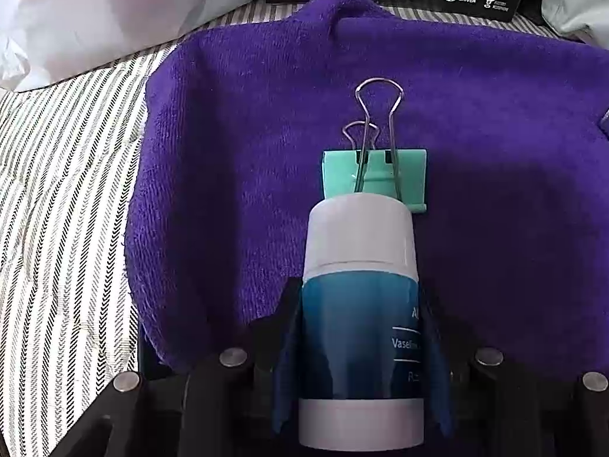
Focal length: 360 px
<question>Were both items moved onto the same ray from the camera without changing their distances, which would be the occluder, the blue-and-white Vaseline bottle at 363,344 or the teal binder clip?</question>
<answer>The blue-and-white Vaseline bottle</answer>
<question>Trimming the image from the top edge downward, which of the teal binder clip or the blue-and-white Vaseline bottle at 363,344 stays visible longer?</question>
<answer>The blue-and-white Vaseline bottle</answer>
